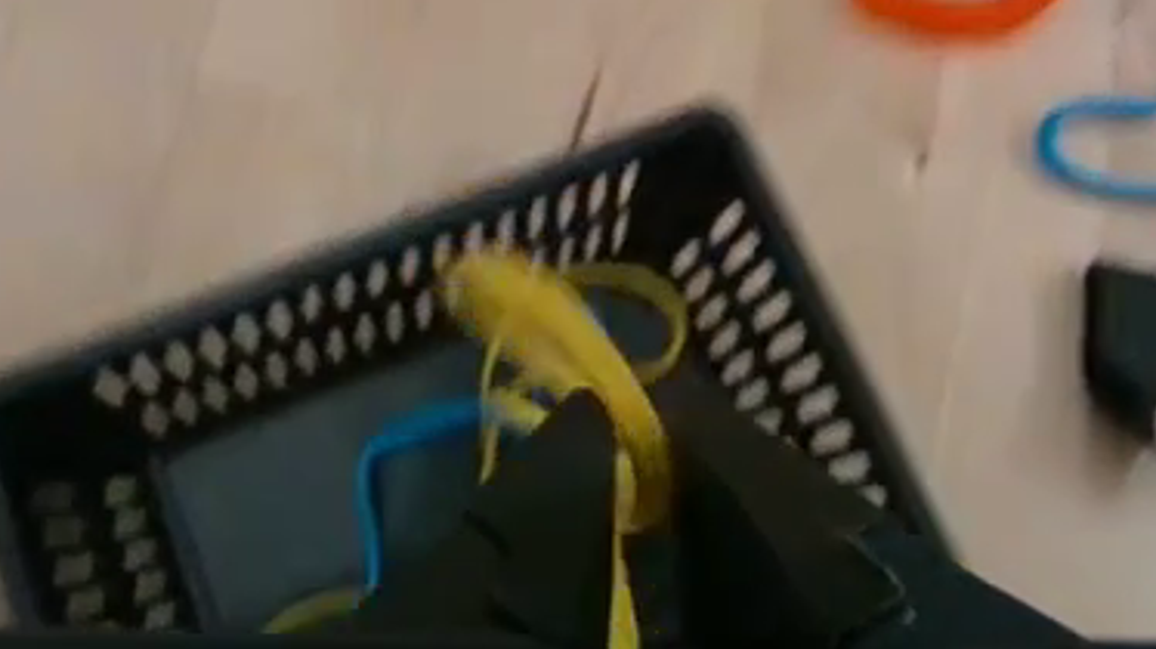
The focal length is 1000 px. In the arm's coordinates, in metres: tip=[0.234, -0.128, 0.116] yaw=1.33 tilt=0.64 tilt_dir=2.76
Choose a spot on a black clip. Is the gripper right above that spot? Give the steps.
Black clip: pixel (1132, 298)
Spot straight below the gripper: (529, 497)
Offset right in the image ~ 0.146 m
Offset up in the image ~ 0.046 m
Image right, in the arm's axes = (cos(yaw), sin(yaw)) = (cos(1.33), sin(1.33)) = (0.238, 0.971)
Image up, in the arm's axes = (-sin(yaw), cos(yaw)) = (-0.971, 0.238)
Move = offset right * image right + offset up * image up = 0.146 * (0.238, 0.971) + 0.046 * (-0.971, 0.238) = (-0.010, 0.153) m
Goal = tip + move = (0.234, -0.128) + (-0.010, 0.153) = (0.224, 0.025) m
Length of the move = sqrt((-0.010)**2 + 0.153**2) = 0.153 m
Lined up (within 0.02 m)? 0.153 >= 0.02, so no
